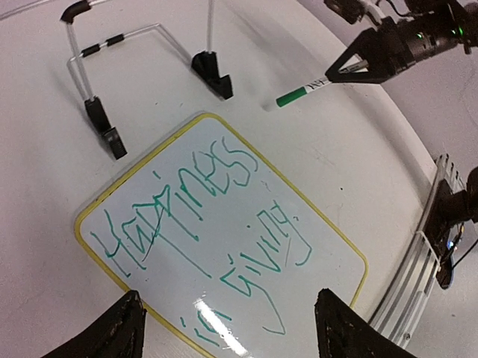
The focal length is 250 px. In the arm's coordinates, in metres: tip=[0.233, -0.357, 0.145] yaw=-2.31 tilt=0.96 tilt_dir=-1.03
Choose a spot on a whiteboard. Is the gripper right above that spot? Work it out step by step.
Whiteboard: pixel (228, 253)
Spot straight below the gripper: (175, 293)
Gap right in the picture ≈ 0.051 m
Gap up in the picture ≈ 0.041 m
Picture right, in the arm's axes = (cos(yaw), sin(yaw)) = (cos(-2.31), sin(-2.31)) = (-0.674, -0.739)
Picture up, in the arm's axes = (-sin(yaw), cos(yaw)) = (0.739, -0.674)
Move = gap right * picture right + gap up * picture up = 0.051 * (-0.674, -0.739) + 0.041 * (0.739, -0.674) = (-0.004, -0.065) m
New position = tip + move = (0.233, -0.357) + (-0.004, -0.065) = (0.229, -0.422) m
Length of the move = sqrt((-0.004)^2 + (-0.065)^2) = 0.065 m
Lined up (within 0.02 m)? 0.065 >= 0.02, so no
